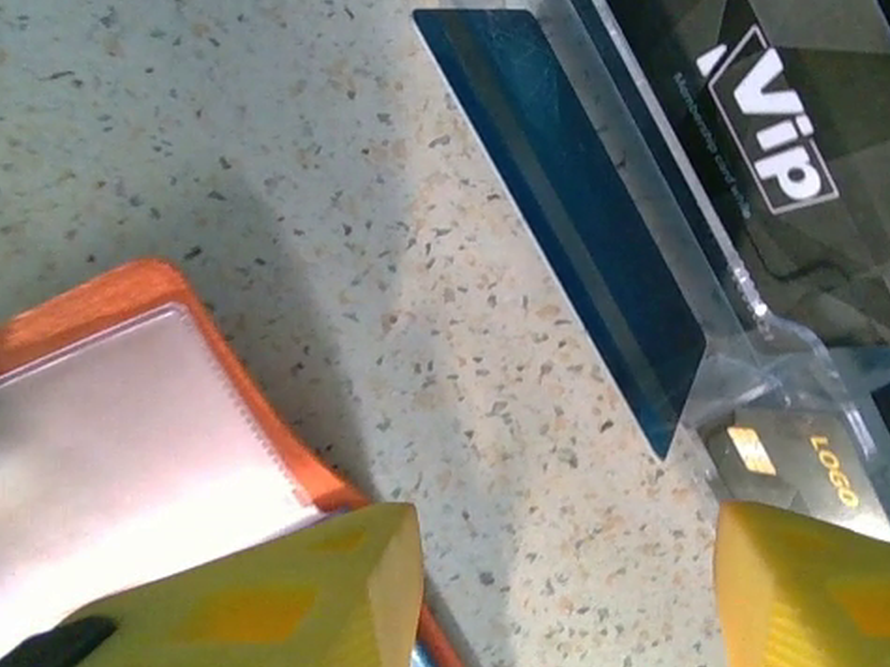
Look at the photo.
[request] From the tips of the fingers, how far is it to the credit cards seen at (799, 128)?
[reply] Approximately 7.1 cm
